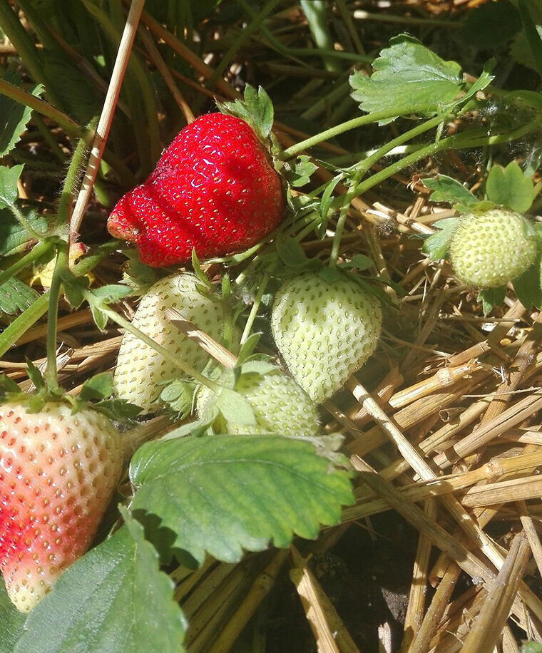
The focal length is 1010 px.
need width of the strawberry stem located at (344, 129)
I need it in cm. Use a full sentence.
A grasp on the strawberry stem located at (344, 129) requires a jaw opening of about 0.2 cm.
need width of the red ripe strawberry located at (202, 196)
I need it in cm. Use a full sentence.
A grasp on the red ripe strawberry located at (202, 196) requires a jaw opening of about 3.3 cm.
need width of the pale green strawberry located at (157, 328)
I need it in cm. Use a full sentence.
A grasp on the pale green strawberry located at (157, 328) requires a jaw opening of about 2.2 cm.
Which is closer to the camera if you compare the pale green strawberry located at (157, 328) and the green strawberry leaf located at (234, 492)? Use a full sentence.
For the pale green strawberry located at (157, 328) versus the green strawberry leaf located at (234, 492), closer to the camera is the green strawberry leaf.
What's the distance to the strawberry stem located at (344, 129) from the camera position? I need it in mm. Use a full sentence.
Along the camera's viewing axis, the strawberry stem located at (344, 129) is 263 mm out.
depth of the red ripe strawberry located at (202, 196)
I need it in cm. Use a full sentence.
The red ripe strawberry located at (202, 196) appears at a camera distance of 26.3 cm.
